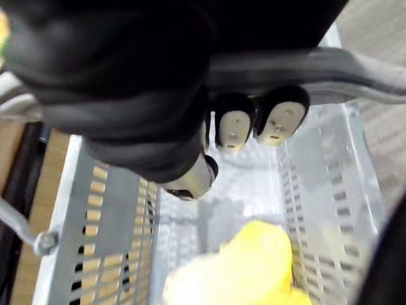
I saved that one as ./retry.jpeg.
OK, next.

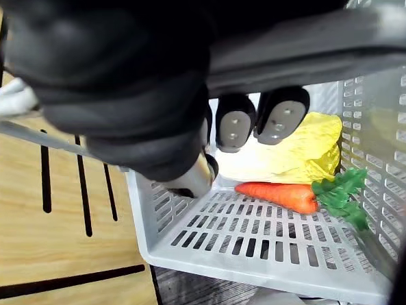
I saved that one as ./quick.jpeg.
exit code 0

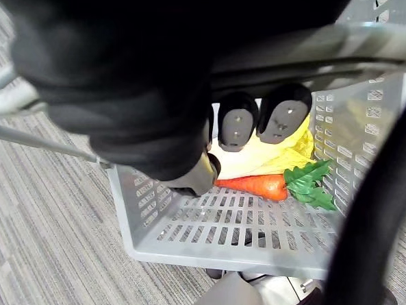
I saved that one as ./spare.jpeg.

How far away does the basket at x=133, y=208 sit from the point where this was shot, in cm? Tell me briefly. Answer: Close to 26.6 centimetres.
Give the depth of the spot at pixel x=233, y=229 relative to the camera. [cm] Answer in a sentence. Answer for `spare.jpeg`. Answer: It's 27.6 centimetres away.
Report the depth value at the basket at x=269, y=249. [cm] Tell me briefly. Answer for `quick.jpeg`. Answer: 23.7 centimetres from the camera.
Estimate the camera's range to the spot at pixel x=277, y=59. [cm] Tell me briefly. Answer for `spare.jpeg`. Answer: 7.2 centimetres, roughly.
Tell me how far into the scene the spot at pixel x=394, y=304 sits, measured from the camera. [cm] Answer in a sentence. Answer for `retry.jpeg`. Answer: It's roughly 13.1 centimetres from the lens.
